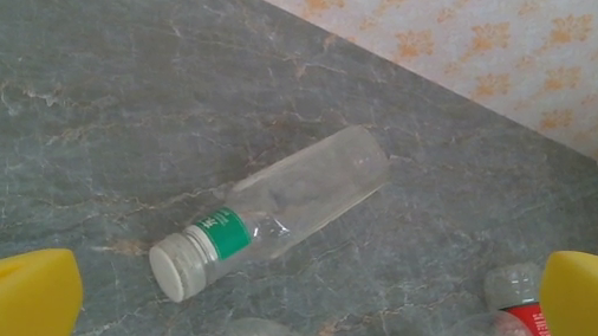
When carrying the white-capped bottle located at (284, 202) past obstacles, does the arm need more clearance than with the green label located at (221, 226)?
yes
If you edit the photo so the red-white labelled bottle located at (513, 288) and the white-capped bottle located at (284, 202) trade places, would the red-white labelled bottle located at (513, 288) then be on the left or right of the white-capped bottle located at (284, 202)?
left
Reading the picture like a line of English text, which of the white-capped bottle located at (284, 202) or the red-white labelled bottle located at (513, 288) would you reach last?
the red-white labelled bottle
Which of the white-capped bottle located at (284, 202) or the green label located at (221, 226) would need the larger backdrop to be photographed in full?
the white-capped bottle
